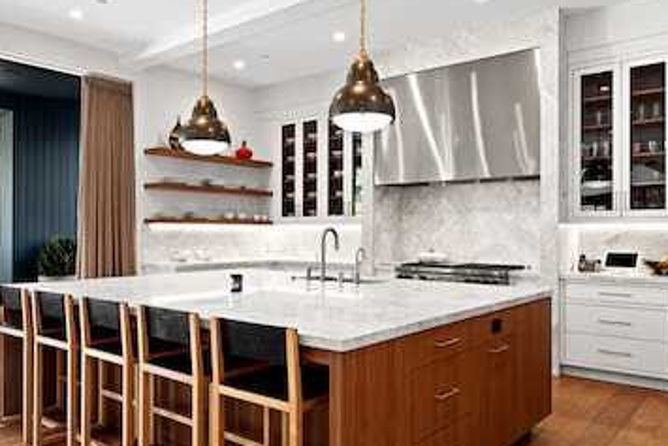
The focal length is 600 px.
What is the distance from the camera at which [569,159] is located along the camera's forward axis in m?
5.21

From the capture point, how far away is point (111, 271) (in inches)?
237

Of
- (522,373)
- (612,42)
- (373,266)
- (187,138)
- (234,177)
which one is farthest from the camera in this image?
(234,177)

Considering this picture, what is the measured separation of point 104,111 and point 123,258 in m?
1.52

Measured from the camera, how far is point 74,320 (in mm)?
3003

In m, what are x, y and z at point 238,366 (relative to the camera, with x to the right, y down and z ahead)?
(-0.41, 0.60, 2.47)

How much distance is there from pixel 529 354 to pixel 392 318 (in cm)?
132

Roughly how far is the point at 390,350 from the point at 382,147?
423cm

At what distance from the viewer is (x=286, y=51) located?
20.3 feet

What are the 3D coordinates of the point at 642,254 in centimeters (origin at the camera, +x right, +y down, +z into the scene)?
(253, 27, 509)

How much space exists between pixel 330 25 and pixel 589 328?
11.2ft

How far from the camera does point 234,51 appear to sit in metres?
6.14

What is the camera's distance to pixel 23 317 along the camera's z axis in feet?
10.9

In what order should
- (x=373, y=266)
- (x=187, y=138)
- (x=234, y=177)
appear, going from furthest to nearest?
(x=234, y=177) → (x=373, y=266) → (x=187, y=138)

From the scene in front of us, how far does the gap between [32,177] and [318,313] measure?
7.25m

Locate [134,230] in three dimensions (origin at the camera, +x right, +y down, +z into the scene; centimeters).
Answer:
(-211, 8, 619)

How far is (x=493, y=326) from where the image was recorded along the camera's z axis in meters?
2.86

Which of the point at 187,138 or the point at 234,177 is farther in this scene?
the point at 234,177

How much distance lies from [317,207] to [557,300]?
2956 millimetres

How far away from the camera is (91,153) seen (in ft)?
19.4

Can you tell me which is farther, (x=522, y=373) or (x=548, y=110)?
(x=548, y=110)

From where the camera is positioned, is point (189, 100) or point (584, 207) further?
point (189, 100)

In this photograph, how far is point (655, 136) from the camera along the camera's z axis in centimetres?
490
